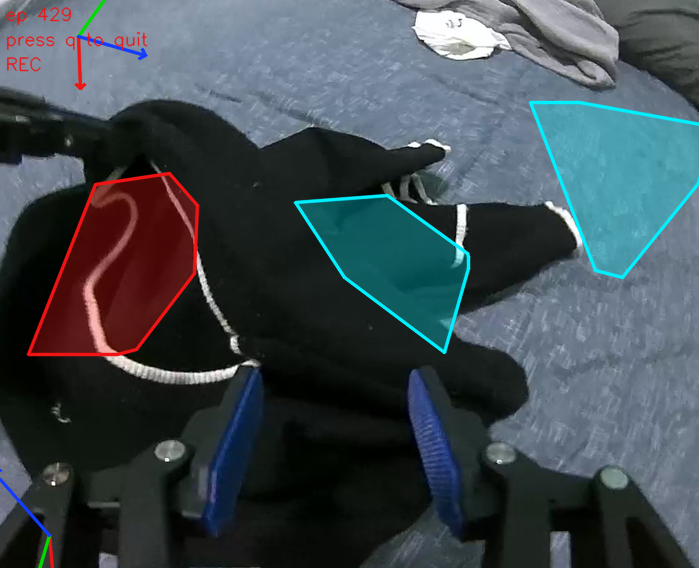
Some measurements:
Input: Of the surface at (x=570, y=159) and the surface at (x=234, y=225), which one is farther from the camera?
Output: The surface at (x=570, y=159)
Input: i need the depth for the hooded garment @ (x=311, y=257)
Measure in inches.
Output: About 6.1 inches
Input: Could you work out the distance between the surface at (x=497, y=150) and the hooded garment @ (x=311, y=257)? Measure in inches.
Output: About 11.8 inches
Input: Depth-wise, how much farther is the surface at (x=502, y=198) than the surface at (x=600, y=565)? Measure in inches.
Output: About 11.3 inches
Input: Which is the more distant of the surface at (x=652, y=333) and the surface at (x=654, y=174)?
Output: The surface at (x=654, y=174)
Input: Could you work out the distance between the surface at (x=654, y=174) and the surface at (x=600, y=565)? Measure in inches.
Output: About 20.4 inches
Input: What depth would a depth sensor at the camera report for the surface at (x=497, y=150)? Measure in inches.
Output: About 14.6 inches
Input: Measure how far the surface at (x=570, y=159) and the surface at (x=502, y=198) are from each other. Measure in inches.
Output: About 5.1 inches
